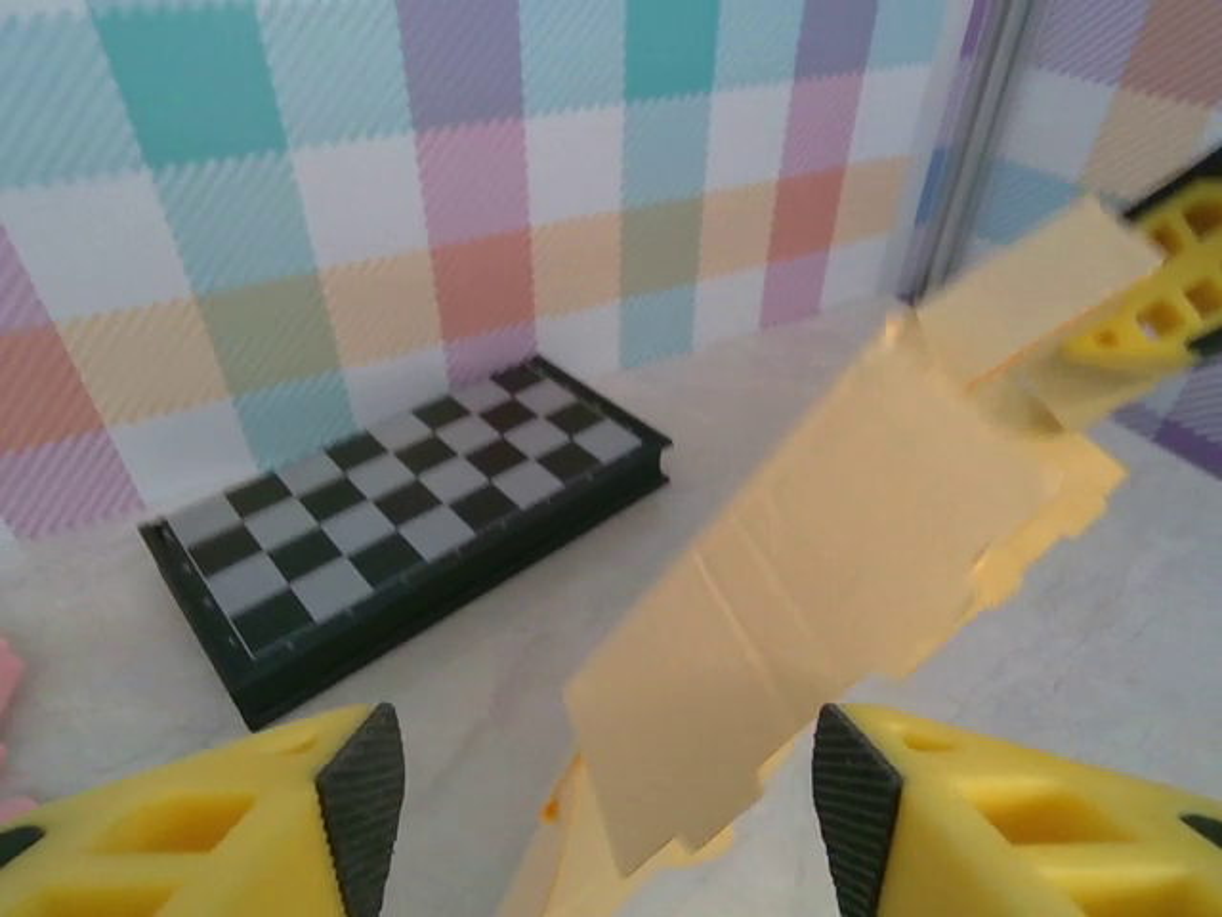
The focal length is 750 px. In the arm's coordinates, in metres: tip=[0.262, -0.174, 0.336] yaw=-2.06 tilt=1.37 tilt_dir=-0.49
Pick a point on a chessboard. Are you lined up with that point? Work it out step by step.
Chessboard: at (302, 572)
Spot straight below the gripper: below the picture
Gap right in the picture ≈ -0.194 m
Gap up in the picture ≈ 0.296 m
Picture right, in the arm's axes = (cos(yaw), sin(yaw)) = (cos(-2.06), sin(-2.06)) = (-0.470, -0.883)
Picture up, in the arm's axes = (-sin(yaw), cos(yaw)) = (0.883, -0.470)
Move = gap right × picture right + gap up × picture up = -0.194 × (-0.470, -0.883) + 0.296 × (0.883, -0.470) = (0.353, 0.032) m
New position = tip + move = (0.262, -0.174) + (0.353, 0.032) = (0.615, -0.142) m
Length of the move = √(0.353² + 0.032²) = 0.354 m
Lined up (within 0.02 m)? 0.354 ≥ 0.02, so no
